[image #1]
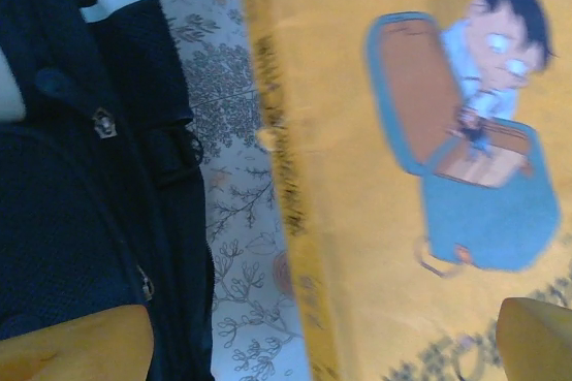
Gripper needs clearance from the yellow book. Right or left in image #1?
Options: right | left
left
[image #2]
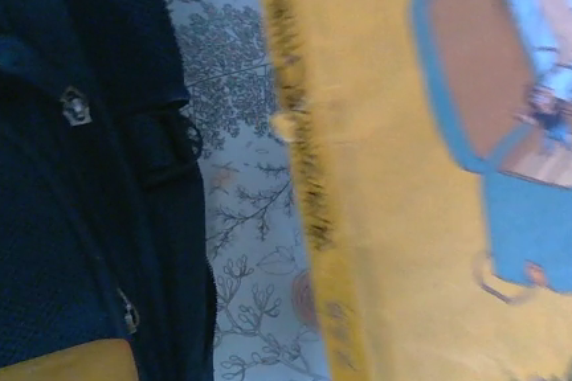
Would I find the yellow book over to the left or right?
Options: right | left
right
